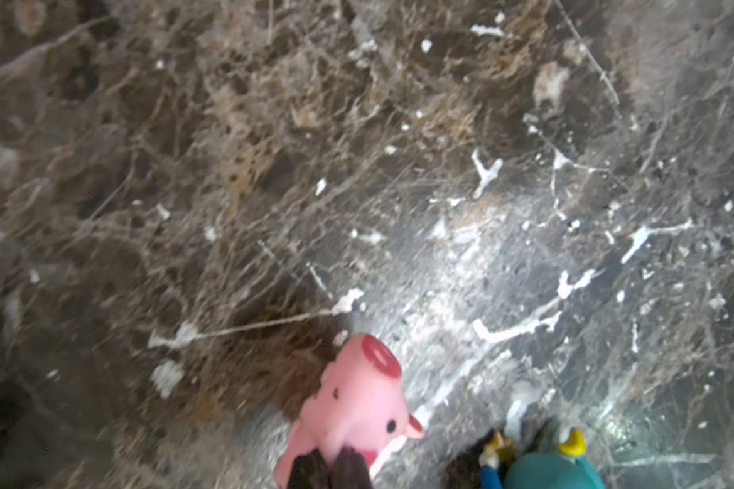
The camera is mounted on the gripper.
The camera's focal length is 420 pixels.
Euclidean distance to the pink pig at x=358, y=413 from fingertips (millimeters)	14
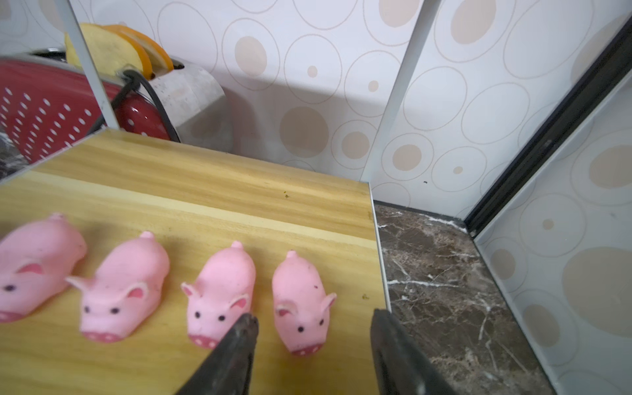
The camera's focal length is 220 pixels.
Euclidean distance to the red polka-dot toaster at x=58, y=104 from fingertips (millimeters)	359
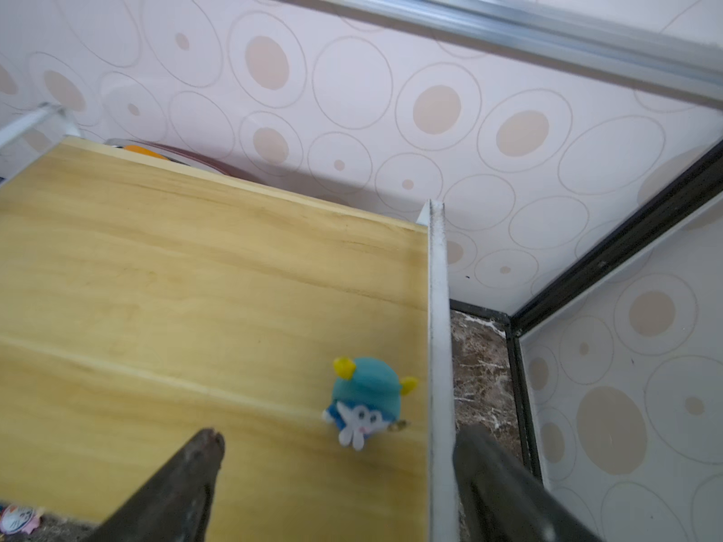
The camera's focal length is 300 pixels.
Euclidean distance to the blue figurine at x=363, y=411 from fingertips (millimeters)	24
